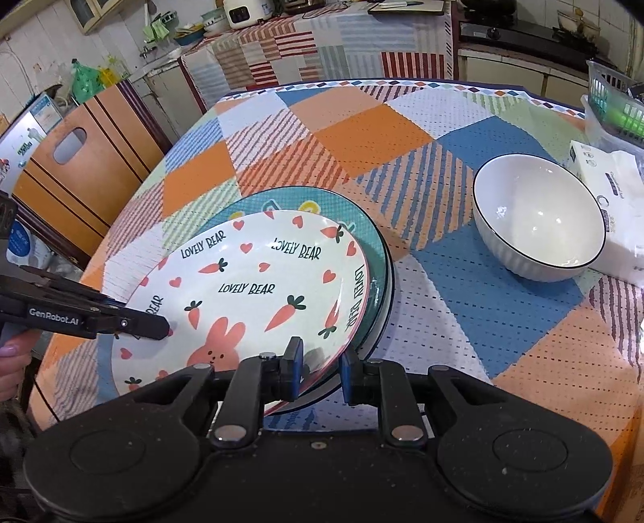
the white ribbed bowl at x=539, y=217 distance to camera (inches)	8.1
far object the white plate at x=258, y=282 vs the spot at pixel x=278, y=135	spot at pixel x=278, y=135
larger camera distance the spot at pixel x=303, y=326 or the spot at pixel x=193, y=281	spot at pixel x=193, y=281
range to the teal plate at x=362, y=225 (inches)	8.4
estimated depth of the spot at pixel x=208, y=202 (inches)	14.7
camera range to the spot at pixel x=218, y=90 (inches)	52.2
